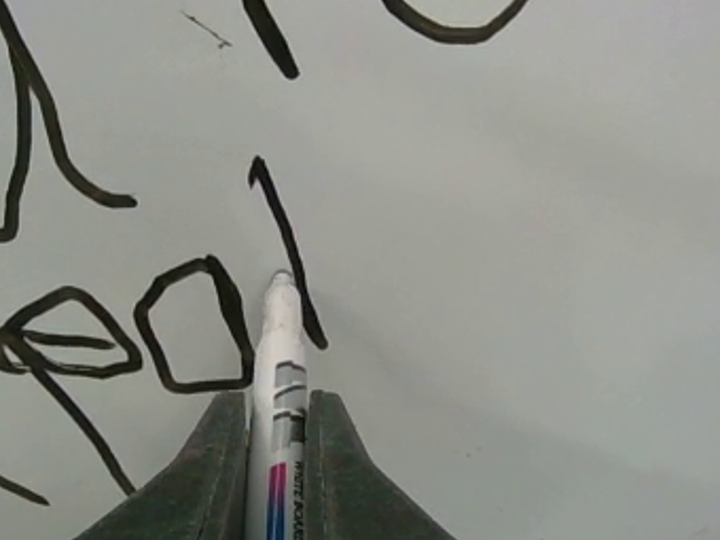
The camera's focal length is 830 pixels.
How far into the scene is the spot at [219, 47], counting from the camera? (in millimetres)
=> The spot at [219, 47] sits about 163 mm away.
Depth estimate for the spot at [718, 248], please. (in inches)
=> 8.1 in from the camera.
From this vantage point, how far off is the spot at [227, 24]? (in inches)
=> 6.4 in, roughly.
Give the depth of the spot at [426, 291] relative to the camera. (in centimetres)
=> 19.7 cm or so.
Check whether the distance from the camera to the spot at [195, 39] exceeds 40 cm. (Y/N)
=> N
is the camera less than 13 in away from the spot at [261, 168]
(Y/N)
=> Y
